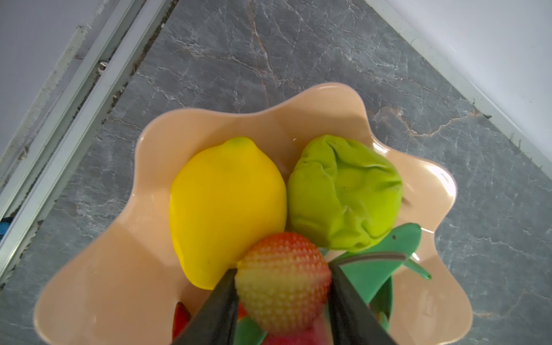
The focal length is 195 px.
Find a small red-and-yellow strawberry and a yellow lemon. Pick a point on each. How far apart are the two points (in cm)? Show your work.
Small red-and-yellow strawberry: pixel (283, 283), depth ≈ 7.3 cm
Yellow lemon: pixel (227, 209), depth ≈ 8.5 cm
Gap across the image ≈ 3.4 cm
Depth gap = 8.5 − 7.3 = 1.2 cm
Distance = √(gap across the image² + depth gap²) = √(3.4² + 1.2²) = 3.6 cm
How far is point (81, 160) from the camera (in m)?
0.147
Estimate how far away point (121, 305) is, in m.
0.115
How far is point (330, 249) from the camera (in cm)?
10.1
